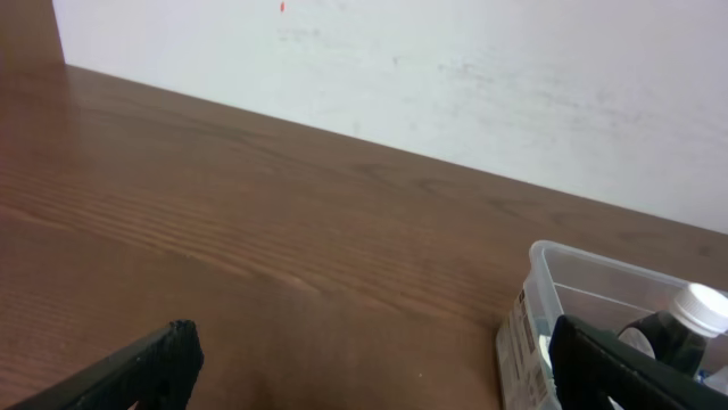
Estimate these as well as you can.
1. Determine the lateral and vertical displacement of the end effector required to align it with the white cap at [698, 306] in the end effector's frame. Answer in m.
0.214 to the right, 0.089 down
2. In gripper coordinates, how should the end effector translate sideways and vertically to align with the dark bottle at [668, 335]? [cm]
20.5 to the right, 11.5 down
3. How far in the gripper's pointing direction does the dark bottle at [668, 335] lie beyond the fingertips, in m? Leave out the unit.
0.113
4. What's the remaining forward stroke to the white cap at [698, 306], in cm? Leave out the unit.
11.2
